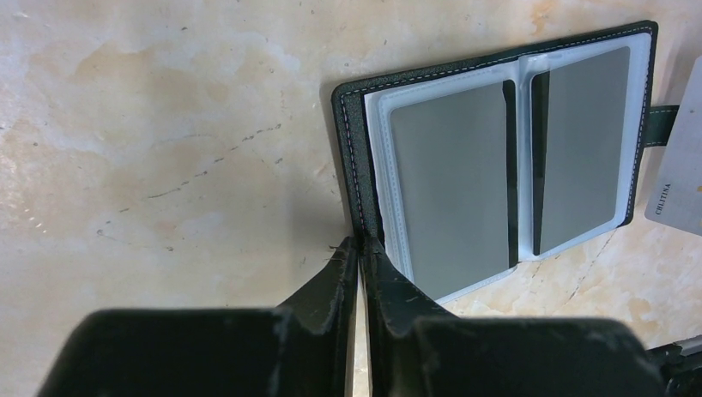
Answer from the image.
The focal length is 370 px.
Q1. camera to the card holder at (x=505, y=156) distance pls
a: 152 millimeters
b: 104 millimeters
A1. a

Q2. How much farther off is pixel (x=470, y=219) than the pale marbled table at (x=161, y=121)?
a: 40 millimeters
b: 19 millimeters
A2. a

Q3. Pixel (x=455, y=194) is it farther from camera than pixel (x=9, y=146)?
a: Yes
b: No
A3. a

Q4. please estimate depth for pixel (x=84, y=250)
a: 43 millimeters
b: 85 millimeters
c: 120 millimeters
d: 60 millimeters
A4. c

